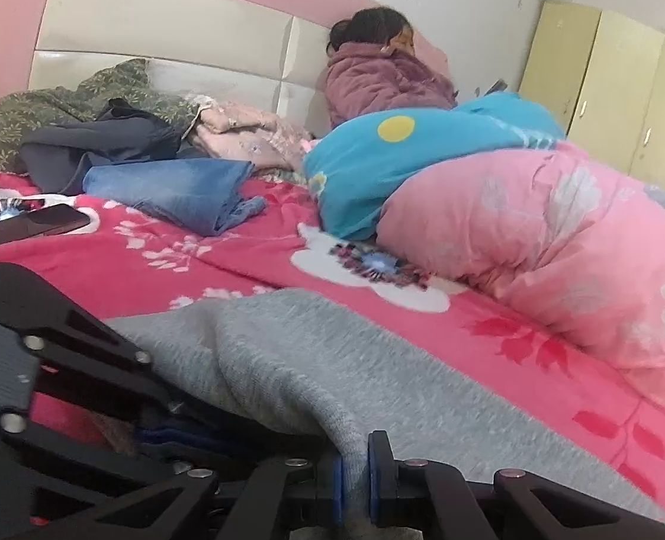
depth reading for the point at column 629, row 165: 173.1 cm
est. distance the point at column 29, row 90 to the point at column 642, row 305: 107.4 cm
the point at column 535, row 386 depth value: 38.0 cm
